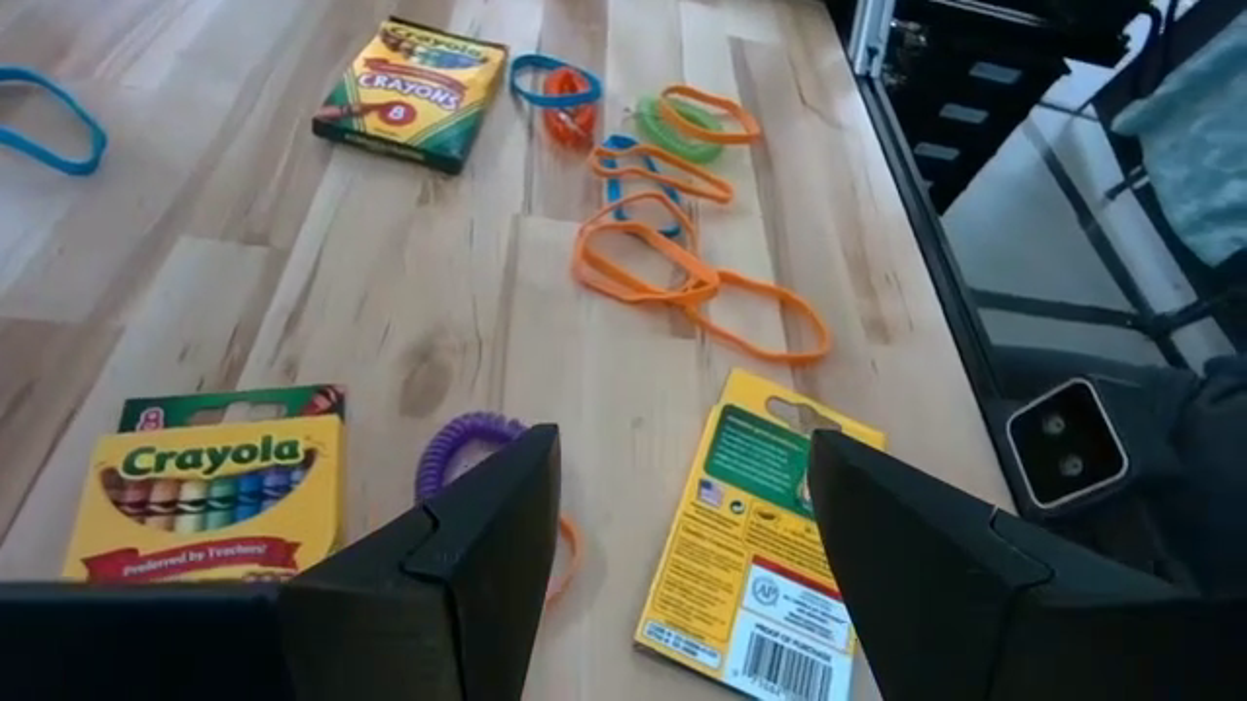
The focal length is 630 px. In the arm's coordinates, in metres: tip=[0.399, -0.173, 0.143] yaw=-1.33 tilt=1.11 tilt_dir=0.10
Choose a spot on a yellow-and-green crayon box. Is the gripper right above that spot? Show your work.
Yellow-and-green crayon box: at (209, 505)
Spot straight below the gripper: (559, 670)
Error right in the image ≈ -0.114 m
Error up in the image ≈ 0.036 m
Image right, in the arm's axes = (cos(yaw), sin(yaw)) = (cos(-1.33), sin(-1.33)) = (0.238, -0.971)
Image up, in the arm's axes = (-sin(yaw), cos(yaw)) = (0.971, 0.238)
Move = error right * image right + error up * image up = -0.114 * (0.238, -0.971) + 0.036 * (0.971, 0.238) = (0.008, 0.119) m
Target = tip + move = (0.399, -0.173) + (0.008, 0.119) = (0.407, -0.054) m
Length of the move = sqrt(0.008^2 + 0.119^2) = 0.119 m
Lined up (within 0.02 m)? 0.119 >= 0.02, so no
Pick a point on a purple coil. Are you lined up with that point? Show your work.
Purple coil: at (482, 427)
Spot straight below the gripper: (559, 670)
Error right in the image ≈ -0.037 m
Error up in the image ≈ 0.076 m
Image right, in the arm's axes = (cos(yaw), sin(yaw)) = (cos(-1.33), sin(-1.33)) = (0.238, -0.971)
Image up, in the arm's axes = (-sin(yaw), cos(yaw)) = (0.971, 0.238)
Move = error right * image right + error up * image up = -0.037 * (0.238, -0.971) + 0.076 * (0.971, 0.238) = (0.065, 0.054) m
Target = tip + move = (0.399, -0.173) + (0.065, 0.054) = (0.464, -0.119) m
Length of the move = sqrt(0.065^2 + 0.054^2) = 0.085 m
Lined up (within 0.02 m)? 0.085 >= 0.02, so no
